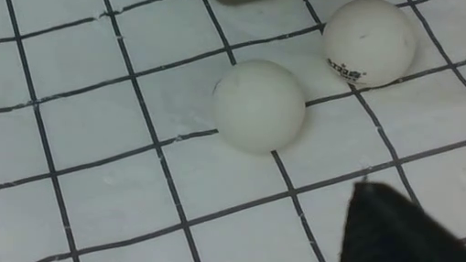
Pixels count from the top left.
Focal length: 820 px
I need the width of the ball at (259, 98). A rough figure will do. Roughly 0.04m.
